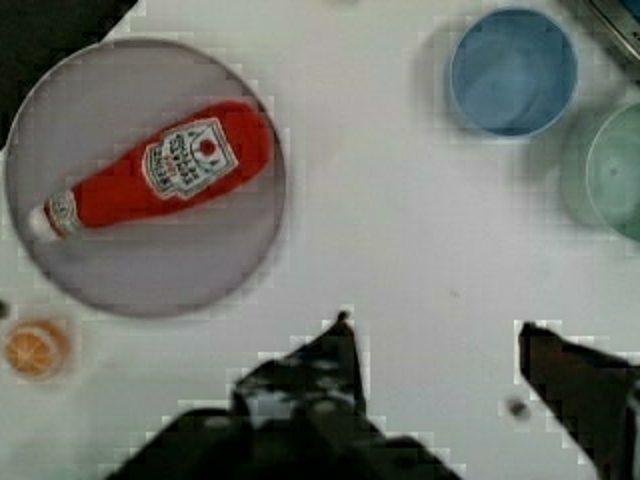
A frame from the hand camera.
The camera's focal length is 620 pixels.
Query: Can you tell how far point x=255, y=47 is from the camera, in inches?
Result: 22.7
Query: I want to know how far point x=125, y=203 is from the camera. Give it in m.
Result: 0.528
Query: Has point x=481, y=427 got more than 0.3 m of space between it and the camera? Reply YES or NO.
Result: YES
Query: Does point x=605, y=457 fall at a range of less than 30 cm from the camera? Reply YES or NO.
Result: YES
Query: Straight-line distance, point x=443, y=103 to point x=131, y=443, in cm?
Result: 42.9
